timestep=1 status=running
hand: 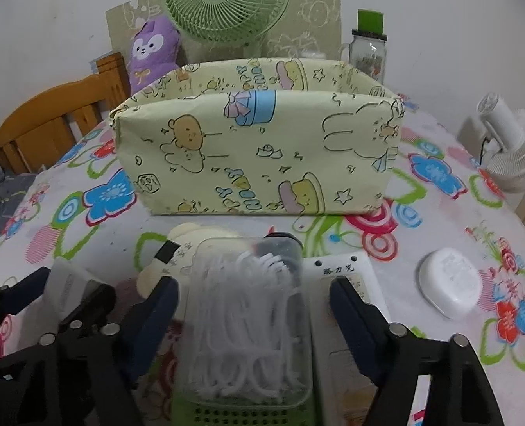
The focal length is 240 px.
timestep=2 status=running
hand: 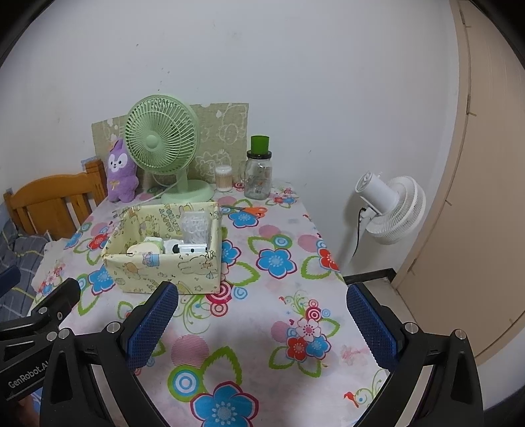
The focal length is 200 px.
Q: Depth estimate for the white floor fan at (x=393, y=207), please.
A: 0.634 m
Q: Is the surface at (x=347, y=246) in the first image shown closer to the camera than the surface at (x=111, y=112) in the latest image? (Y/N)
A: Y
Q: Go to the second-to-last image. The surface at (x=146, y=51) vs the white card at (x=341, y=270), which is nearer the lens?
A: the white card at (x=341, y=270)
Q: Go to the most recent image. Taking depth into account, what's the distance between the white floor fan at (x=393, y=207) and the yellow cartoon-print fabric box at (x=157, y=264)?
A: 0.735 m
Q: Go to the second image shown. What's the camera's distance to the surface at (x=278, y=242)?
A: 0.453 m
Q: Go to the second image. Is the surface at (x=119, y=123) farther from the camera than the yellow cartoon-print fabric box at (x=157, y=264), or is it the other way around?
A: the surface at (x=119, y=123)
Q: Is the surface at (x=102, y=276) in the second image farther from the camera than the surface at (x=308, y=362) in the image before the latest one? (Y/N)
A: Y
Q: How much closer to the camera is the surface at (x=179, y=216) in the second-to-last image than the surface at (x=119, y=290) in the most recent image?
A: 0.103 m
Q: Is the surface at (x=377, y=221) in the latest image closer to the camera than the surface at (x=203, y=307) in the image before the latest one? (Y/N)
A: N
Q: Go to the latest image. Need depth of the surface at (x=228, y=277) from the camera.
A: 0.360 m
